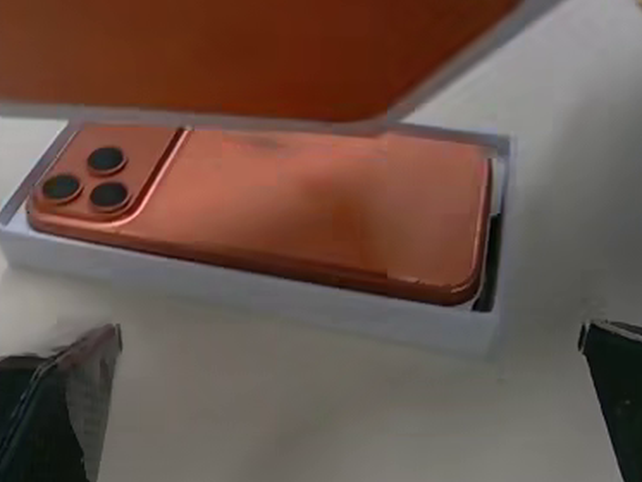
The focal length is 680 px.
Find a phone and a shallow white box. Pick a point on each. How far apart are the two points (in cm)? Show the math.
Phone: at (386, 214), depth ≈ 22.3 cm
Shallow white box: at (467, 329), depth ≈ 20.8 cm
Gap in the image plane ≈ 4.4 cm
Depth gap = 22.3 − 20.8 = 1.5 cm
Total distance = √(gap in the image plane² + depth gap²) = √(4.4² + 1.5²) = 4.6 cm
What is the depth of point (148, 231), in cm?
22.3
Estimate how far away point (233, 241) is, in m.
0.218
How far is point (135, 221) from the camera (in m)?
0.226
